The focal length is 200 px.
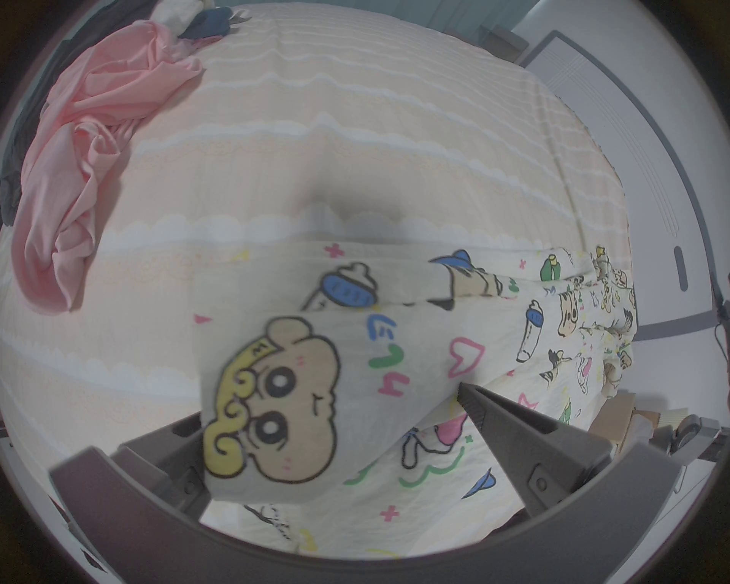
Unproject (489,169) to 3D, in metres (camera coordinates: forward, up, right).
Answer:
(0.153, 0.120, 0.122)

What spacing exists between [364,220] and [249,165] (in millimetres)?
75

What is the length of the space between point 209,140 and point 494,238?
0.698ft

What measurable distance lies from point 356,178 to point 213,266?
0.09 metres

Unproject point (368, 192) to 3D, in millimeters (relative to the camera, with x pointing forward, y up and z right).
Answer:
(107, 58, 2)

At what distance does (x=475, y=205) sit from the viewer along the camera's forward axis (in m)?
0.13

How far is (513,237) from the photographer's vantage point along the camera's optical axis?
139mm

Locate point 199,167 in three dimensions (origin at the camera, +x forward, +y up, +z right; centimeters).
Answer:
(8.3, 7.4, -9.9)

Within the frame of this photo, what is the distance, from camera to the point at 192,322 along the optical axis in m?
0.07

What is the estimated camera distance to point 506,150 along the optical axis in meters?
0.18

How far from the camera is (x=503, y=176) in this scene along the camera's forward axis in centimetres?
15.9

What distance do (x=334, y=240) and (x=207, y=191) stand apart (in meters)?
0.08

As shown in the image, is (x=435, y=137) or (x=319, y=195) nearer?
(x=319, y=195)

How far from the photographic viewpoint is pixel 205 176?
84 millimetres

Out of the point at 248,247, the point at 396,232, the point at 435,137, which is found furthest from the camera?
the point at 435,137

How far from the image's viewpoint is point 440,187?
12.5cm

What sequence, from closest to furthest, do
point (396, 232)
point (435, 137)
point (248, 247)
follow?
point (248, 247) → point (396, 232) → point (435, 137)

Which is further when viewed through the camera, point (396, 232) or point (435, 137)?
point (435, 137)

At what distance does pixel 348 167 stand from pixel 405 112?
102 mm

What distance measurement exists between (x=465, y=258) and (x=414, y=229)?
0.110ft

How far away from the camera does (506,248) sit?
0.13 m

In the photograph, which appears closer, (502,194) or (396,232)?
(396,232)

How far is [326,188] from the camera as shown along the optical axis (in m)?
0.10
